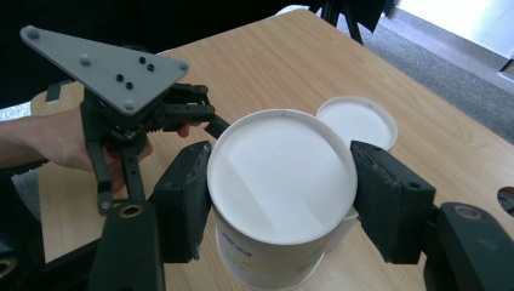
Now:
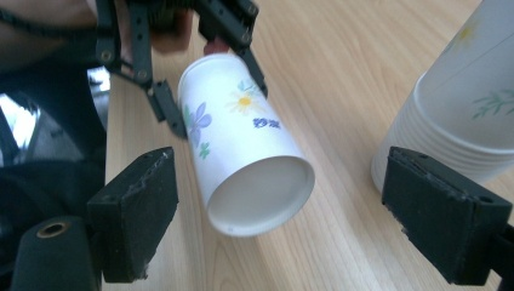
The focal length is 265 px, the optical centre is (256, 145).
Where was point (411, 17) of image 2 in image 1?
[301, 83]
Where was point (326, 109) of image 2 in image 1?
hidden
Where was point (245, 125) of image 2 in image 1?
moved
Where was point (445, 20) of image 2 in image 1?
[325, 83]
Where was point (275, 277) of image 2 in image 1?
out of view
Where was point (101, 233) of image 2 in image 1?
on the gripper
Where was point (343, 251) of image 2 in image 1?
out of view
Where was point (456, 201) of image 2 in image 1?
on the gripper
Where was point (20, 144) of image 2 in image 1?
out of view
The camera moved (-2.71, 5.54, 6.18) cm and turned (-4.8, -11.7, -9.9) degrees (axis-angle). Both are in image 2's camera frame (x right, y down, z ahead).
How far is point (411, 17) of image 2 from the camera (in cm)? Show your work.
In image 1: (301, 83)
Lens distortion: small
Corrected for the turn = (301, 83) rotated by (4.8, 11.7, 9.9) degrees = (374, 69)
Parallax in y = 69 − 17 = 52 px
Pixels from centre = 69 − 145 = -76 px
Depth = (focal length × move down − pixels from centre × move ahead) ÷ parallax = (265 × 5.54 − (-76) × 6.18) ÷ 52 = (1468.1 − (-469.68)) ÷ 52 = 1937.78 ÷ 52 = 37.3 cm
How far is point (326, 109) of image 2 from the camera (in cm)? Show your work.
In image 1: hidden, so can't triangulate
Estimated depth ≈ 29.1 cm
